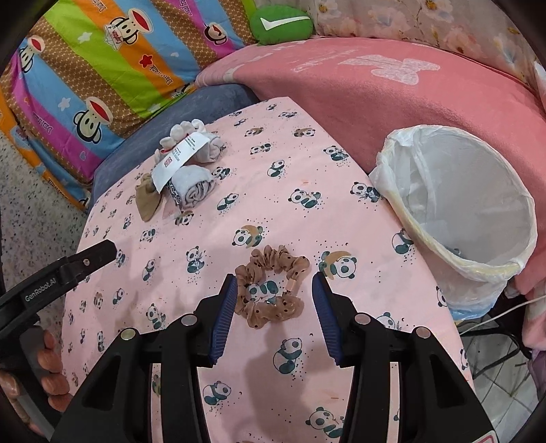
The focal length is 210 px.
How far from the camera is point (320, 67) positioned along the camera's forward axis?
1.270 ft

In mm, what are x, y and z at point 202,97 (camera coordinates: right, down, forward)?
(-285, -524, 688)

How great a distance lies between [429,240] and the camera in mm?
149

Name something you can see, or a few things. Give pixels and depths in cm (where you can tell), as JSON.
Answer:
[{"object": "white bag-lined bin", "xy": [477, 217]}, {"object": "panda-print cloth", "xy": [307, 380], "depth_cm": 13.5}, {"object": "brown dotted scrunchie", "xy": [272, 286], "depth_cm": 19.0}]

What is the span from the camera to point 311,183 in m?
0.245

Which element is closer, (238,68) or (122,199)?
(122,199)

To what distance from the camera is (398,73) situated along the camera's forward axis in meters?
0.294

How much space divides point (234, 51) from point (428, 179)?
1.138 m

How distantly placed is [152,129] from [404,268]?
92.4 cm

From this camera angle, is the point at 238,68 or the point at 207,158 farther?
the point at 238,68

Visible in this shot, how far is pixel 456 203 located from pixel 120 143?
1.208 meters

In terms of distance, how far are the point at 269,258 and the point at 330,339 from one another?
12.3 centimetres

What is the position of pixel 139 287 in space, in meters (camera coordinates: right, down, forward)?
(-0.183, 0.079, 0.239)

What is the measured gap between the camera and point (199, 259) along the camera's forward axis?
0.762ft

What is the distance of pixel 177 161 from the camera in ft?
0.916

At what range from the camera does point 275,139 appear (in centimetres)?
32.1

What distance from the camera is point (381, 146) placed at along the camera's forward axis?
1.243 feet

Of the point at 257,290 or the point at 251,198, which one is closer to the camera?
the point at 257,290
